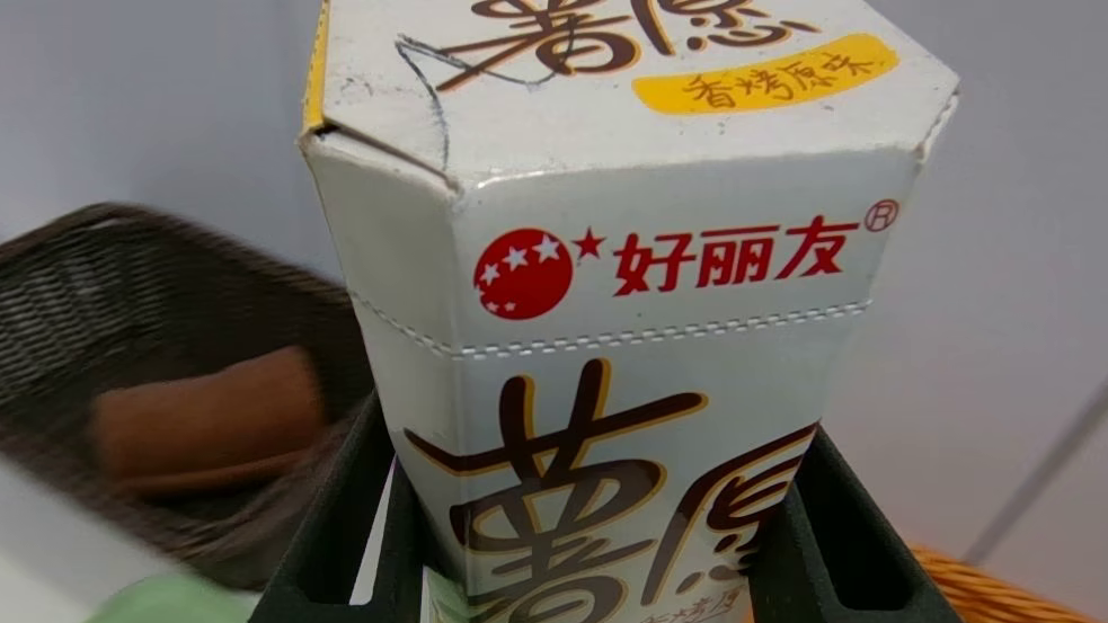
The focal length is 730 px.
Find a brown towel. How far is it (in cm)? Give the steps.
Position in the image: (212, 432)
Edges: (97, 457), (321, 402)
Span in the image = sqrt((321 - 97)^2 + (457 - 402)^2) = 231 px
Physical span: about 12.2 cm
Depth = focal length * physical span / span in the image = 730 * 12.2 / 231 = 38.6 cm
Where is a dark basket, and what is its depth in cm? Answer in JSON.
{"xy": [122, 300], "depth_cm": 53.8}
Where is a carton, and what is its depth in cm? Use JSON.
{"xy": [618, 170], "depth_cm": 6.1}
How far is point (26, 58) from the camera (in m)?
0.504
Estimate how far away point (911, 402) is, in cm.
33.5
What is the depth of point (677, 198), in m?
0.064
